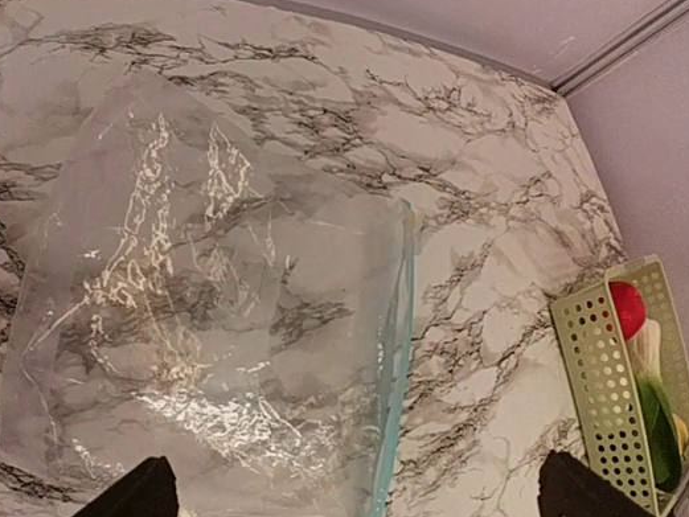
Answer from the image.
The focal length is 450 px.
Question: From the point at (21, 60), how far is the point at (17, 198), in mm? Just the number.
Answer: 123

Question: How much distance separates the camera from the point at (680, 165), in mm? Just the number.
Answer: 579

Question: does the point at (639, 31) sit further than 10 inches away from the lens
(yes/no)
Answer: yes

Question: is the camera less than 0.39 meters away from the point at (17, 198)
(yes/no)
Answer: yes

